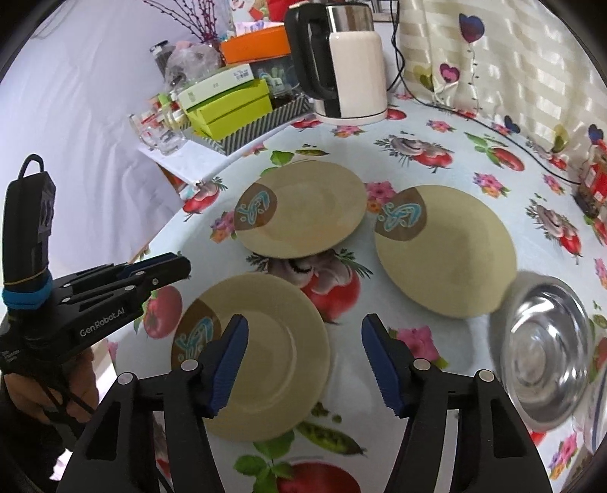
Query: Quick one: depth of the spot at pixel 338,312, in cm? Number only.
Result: 18.9
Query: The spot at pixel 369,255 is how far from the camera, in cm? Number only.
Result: 21.2
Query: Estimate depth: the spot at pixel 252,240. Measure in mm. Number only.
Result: 232
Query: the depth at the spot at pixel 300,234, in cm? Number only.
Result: 23.3
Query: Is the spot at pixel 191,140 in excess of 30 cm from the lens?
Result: yes
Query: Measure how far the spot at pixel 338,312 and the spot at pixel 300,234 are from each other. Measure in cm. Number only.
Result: 8.7
